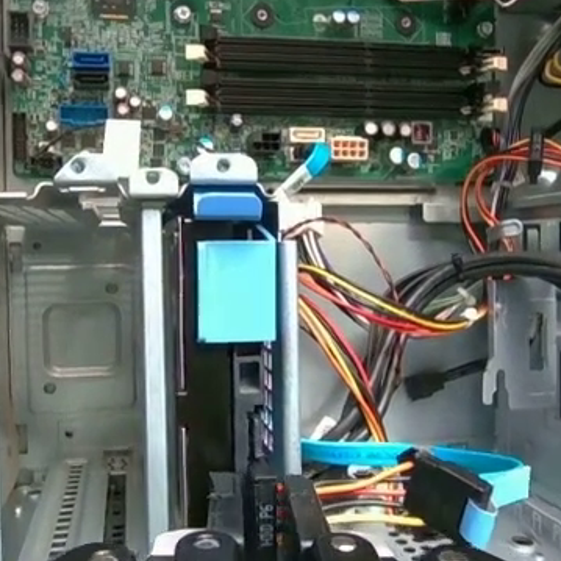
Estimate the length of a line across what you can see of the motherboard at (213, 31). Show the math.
Real size ≈ 24.0 cm
Opposite edges: (7, 31), (494, 31)
Size in pixels = 494 - 7 = 487 px
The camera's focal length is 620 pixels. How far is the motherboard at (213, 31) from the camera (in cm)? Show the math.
Depth = focal length * real size / size in pixels = 620 * 24.0 / 487 = 30.6 cm
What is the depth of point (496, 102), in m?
0.300
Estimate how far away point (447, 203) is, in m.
0.325
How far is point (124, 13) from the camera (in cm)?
28.9
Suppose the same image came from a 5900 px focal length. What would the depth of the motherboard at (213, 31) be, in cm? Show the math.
Depth = focal length * real size / size in pixels = 5900 * 24.0 / 487 = 290.8 cm
